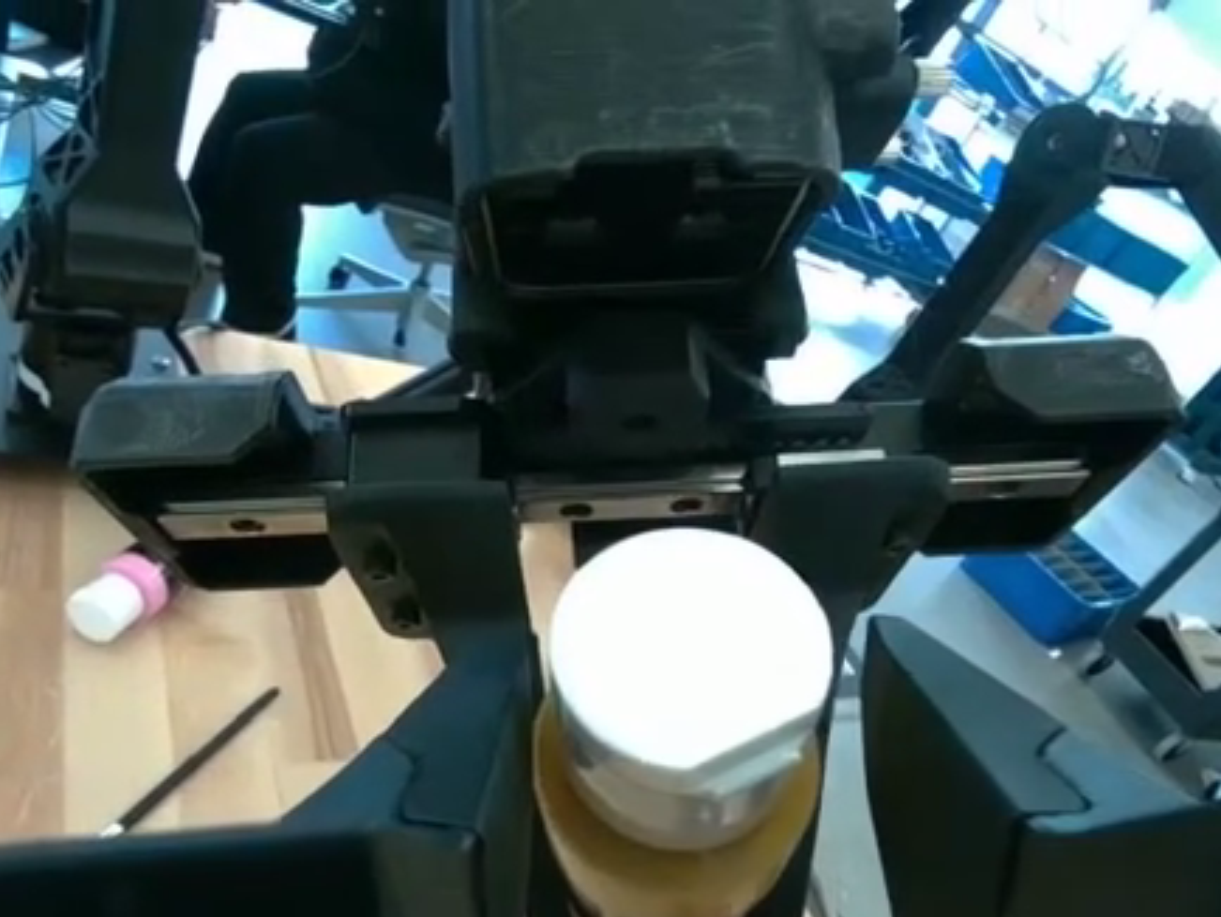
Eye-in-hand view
To stop the pink bottle near <130, 592> from being pushed sideways into the white cap near <687, 642>, which side of the pink bottle near <130, 592> should a stopper go on, right or left, as the camera sees it?
Answer:
right
If a reach ended at the white cap near <687, 642> instead of the pink bottle near <130, 592>, which way must the arm go to fix it, right or left?
Answer:
left
